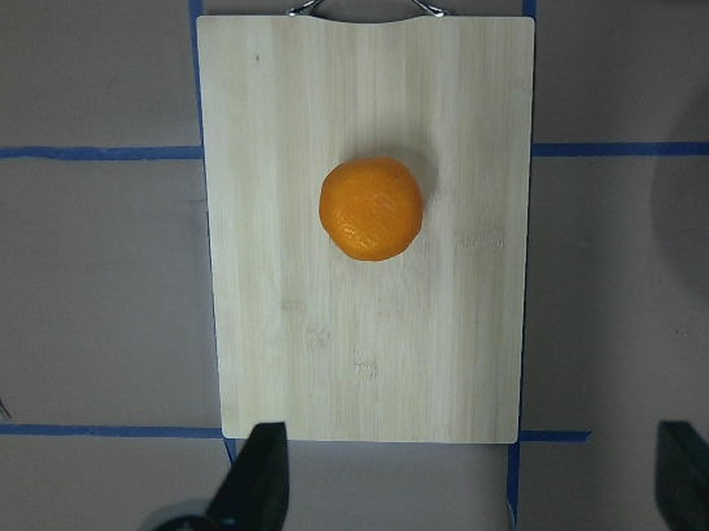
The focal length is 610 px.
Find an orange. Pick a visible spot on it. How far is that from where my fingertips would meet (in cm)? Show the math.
Where the fingertips would meet: at (466, 437), depth ≈ 16.0 cm
Orange: at (371, 208), depth ≈ 38.6 cm
Ahead = object depth − fingertip depth = 38.6 − 16.0 = 22.6 cm
Right of the fingertips ≈ -4.3 cm
Down from the fingertips ≈ -6.5 cm
Distance = √(ahead² + right² + down²) = √(22.6² + (-4.3)² + (-6.5)²) = 23.9 cm
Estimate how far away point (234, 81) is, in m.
0.441
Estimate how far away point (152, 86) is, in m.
0.453
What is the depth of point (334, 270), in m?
0.465
